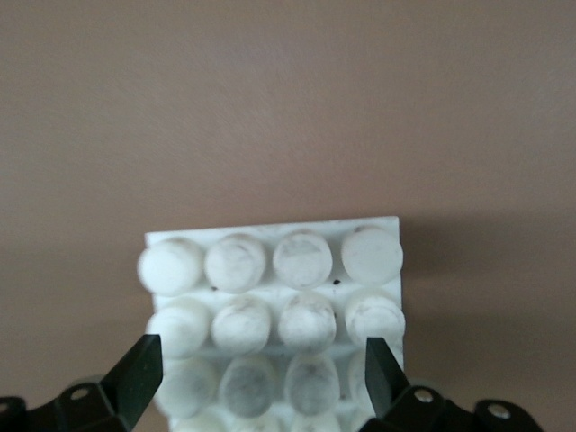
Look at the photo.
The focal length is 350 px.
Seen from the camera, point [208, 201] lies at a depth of 0.187m.
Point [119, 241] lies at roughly 0.193m from the camera.
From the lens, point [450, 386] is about 0.188m away.
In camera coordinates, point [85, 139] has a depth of 0.188m.
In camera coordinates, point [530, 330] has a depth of 0.182m.
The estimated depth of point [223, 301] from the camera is 0.169m.
